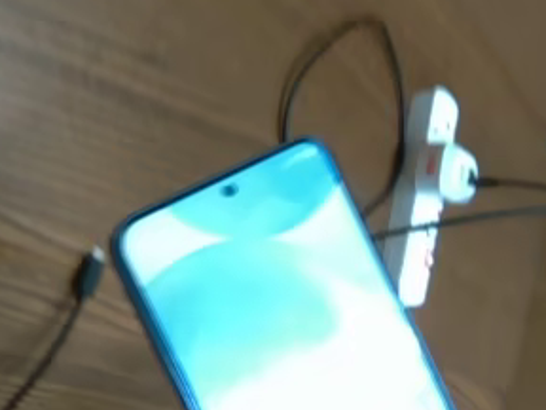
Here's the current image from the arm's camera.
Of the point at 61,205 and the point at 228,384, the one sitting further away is the point at 61,205.
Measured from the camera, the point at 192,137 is 40.7 cm away.
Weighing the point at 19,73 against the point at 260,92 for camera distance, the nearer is the point at 19,73.
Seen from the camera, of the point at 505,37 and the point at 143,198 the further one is the point at 505,37.
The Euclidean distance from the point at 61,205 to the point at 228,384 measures 20.7 cm.
